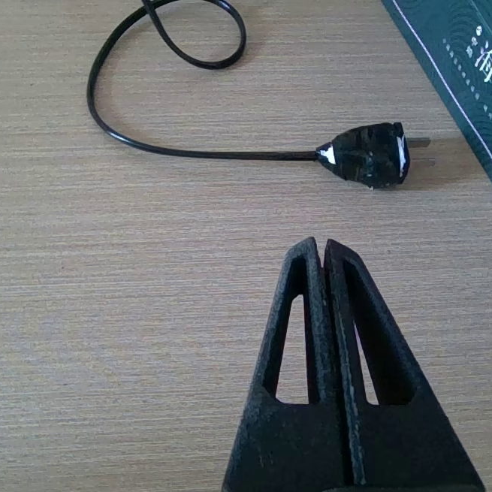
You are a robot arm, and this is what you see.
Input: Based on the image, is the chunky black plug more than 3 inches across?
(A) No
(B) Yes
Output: A
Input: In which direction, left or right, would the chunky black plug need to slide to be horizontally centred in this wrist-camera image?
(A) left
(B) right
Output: A
